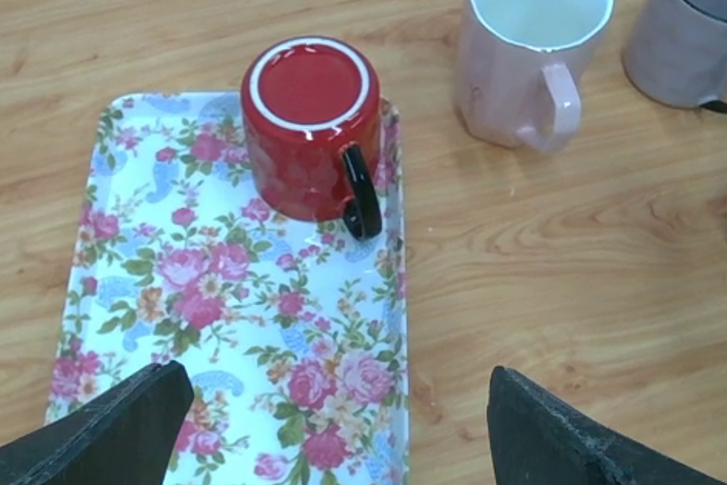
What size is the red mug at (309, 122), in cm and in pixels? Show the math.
Real size ≈ 11.2 cm
Opposite edges: (309, 37), (311, 220)
Apparent size = √((311 − 309)² + (220 − 37)²) = 183 px
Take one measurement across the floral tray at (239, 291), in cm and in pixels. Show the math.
Real size ≈ 21.3 cm
Opposite edges: (66, 307), (403, 311)
Apparent size = √((403 − 66)² + (311 − 307)²) = 337 px
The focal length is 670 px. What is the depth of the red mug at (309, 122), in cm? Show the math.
Depth = focal length × real size / apparent size = 670 × 11.2 / 183 = 41.0 cm
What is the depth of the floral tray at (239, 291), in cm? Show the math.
Depth = focal length × real size / apparent size = 670 × 21.3 / 337 = 42.3 cm
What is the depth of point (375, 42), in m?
0.512
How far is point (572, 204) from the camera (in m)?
0.453
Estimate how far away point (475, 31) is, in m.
0.381
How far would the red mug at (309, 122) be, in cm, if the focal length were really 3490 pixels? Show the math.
Depth = focal length × real size / apparent size = 3490 × 11.2 / 183 = 213.6 cm
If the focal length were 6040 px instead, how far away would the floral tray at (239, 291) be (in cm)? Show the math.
Depth = focal length × real size / apparent size = 6040 × 21.3 / 337 = 381.8 cm
